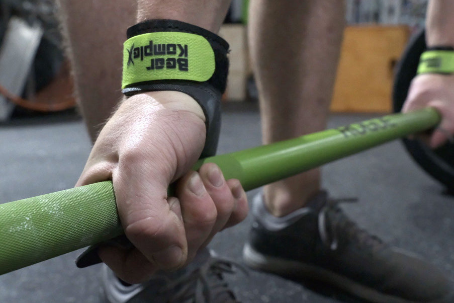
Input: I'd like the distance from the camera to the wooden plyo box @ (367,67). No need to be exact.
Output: About 4.0 meters from the camera.
